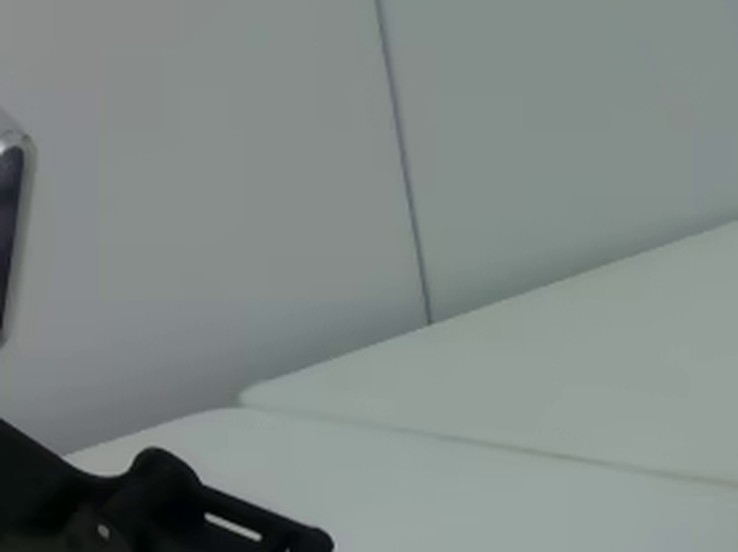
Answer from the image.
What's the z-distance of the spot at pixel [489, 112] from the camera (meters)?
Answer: 1.068
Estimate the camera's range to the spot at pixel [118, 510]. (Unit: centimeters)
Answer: 37.0
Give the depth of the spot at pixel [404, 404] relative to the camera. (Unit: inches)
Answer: 33.0
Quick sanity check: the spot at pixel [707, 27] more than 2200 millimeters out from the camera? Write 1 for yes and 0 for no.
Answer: 0
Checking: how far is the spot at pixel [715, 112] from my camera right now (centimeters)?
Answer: 118.6
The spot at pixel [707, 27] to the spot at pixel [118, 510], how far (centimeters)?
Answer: 89.2
